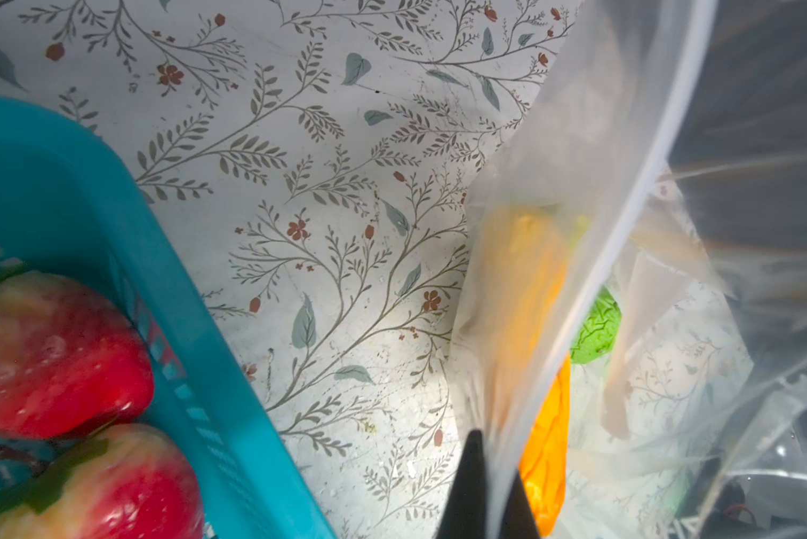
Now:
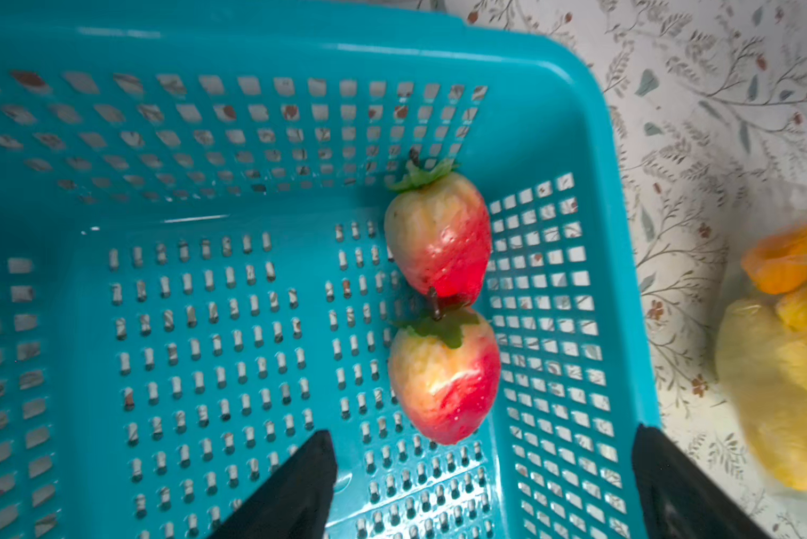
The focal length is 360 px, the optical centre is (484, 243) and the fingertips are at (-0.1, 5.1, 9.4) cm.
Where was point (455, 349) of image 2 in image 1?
[54, 507]
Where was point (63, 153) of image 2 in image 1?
out of view
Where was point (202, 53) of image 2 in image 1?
out of view
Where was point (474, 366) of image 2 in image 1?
[101, 512]
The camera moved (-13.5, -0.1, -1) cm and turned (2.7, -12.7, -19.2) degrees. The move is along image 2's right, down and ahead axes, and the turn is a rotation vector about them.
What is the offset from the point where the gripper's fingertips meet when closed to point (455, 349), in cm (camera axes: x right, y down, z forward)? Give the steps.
Match in image 1: (54, 507)
Lens distortion: small
Corrected for the turn = (54, 507) rotated by (-2.7, 12.7, 19.2) degrees = (153, 357)
Disparity in x = 153 - 455 = -302 px
Pixels from centre = 153 - 484 = -331 px
Depth = (focal length · move right - pixels from centre · move ahead) / disparity = (360 · (-13.5) - (-331) · (-1)) / (-302) = (-4860 - 331) / (-302) = -5191 / (-302) = 17.2 cm
Right of the camera ≈ -1.4 cm
Down from the camera ≈ 4.7 cm
Offset = (right, down, depth) - fingertips = (-1.4, 4.7, 17.2) - (-0.1, 5.1, 9.4) = (-1.3, -0.4, 7.8) cm
Between the fingers? no
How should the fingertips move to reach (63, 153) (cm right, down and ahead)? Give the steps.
Match in image 1: out of view, so can't triangulate
Estimated depth ≈ 12.4 cm
Right of the camera ≈ -14.6 cm
Down from the camera ≈ -2.9 cm
Offset = (right, down, depth) - fingertips = (-14.6, -2.9, 12.4) - (-0.1, 5.1, 9.4) = (-14.5, -8.0, 3.0) cm
Between the fingers? no
